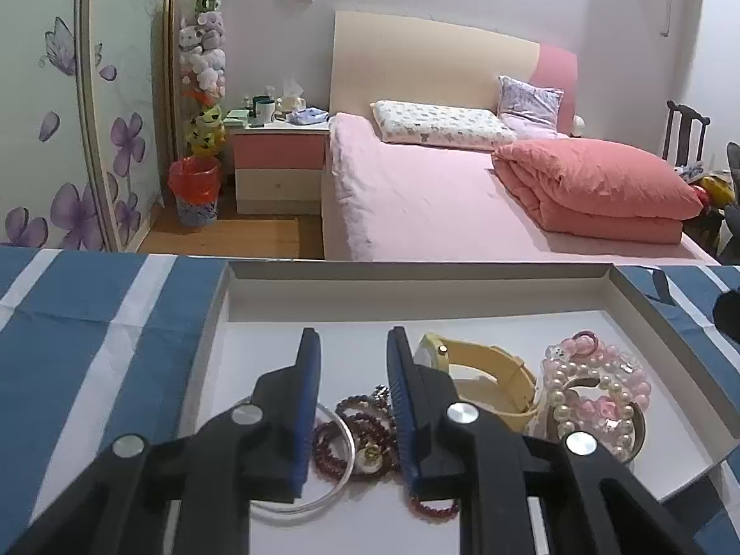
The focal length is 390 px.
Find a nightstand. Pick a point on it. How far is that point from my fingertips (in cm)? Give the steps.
Where the fingertips would meet: pixel (352, 346), depth ≈ 13.1 cm
Nightstand: pixel (278, 160), depth ≈ 183.3 cm
Ahead = object depth − fingertip depth = 183.3 − 13.1 = 170.2 cm
Right of the fingertips ≈ -35.8 cm
Down from the fingertips ≈ -43.6 cm
Straight-line distance = √(ahead² + right² + down²) = √(170.2² + (-35.8)² + (-43.6)²) = 179.3 cm
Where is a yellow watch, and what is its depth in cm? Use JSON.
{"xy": [509, 397], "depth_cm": 21.0}
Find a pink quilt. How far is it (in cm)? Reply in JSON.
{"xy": [395, 203], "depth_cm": 118.3}
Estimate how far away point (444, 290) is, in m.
0.284
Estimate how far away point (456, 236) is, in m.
1.046
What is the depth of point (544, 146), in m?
1.207
